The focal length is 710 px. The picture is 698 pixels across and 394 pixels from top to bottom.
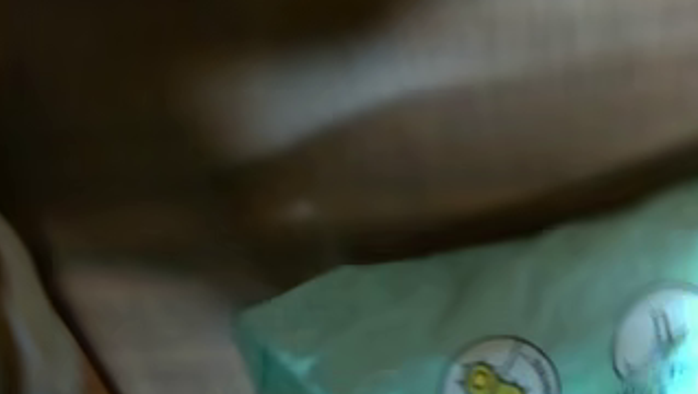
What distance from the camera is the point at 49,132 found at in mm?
88

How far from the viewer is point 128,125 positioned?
8.8 cm

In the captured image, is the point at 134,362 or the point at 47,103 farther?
the point at 134,362

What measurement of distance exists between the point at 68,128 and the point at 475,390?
0.180 ft

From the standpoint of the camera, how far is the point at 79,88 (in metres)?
0.085

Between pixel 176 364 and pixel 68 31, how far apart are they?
50 millimetres

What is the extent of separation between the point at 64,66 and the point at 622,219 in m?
0.068

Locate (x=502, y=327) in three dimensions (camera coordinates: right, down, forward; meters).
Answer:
(0.017, 0.015, 0.078)

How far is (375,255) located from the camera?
0.098 metres

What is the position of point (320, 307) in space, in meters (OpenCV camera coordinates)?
(-0.003, 0.013, 0.083)

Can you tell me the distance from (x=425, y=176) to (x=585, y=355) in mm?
30

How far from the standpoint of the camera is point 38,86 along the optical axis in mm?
85

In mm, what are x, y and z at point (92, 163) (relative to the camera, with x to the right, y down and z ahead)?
(-30, -4, 91)

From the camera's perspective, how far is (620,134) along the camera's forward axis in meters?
0.088

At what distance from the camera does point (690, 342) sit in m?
0.084

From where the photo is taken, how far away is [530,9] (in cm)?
7.9

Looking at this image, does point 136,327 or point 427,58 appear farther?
point 136,327

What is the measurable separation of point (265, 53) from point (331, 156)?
1.5 cm

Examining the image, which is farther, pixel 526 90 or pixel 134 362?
pixel 134 362

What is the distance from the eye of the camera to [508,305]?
0.079 m
